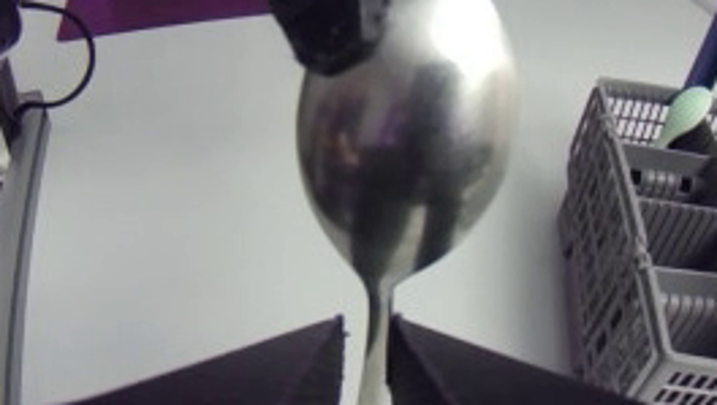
(1) How far does the camera sit from the surface at 294,267? Tell me briefly.
Solution: About 40.3 cm from the camera.
(2) Guess how far the surface at 593,362 is from the lens. Tell me briefly.
Solution: Close to 30.5 cm.
(3) Along the camera's depth axis, how much farther is the surface at 607,44 than the surface at 653,251? Answer in a sentence.
Solution: The surface at 607,44 sits 34.1 cm further back.
(4) Guess how far the surface at 202,169 is from the lens. Answer in a sentence.
Solution: It's about 47.0 cm away.
(5) The surface at 457,316 vs the surface at 533,172, which is nearer the lens? Tell me briefly.
Solution: The surface at 457,316, it seems.
(6) The surface at 593,362 from the surface at 457,316, distance? Tell me briefly.
Solution: roughly 9.9 cm
(7) Based on this photo, what's the distance between the surface at 653,251 and the surface at 202,169? Tell me briefly.
Solution: Around 32.9 cm.
(8) Kindly provide the distance between the surface at 607,44 and the surface at 294,267. Tell me briefly.
Solution: Around 48.8 cm.
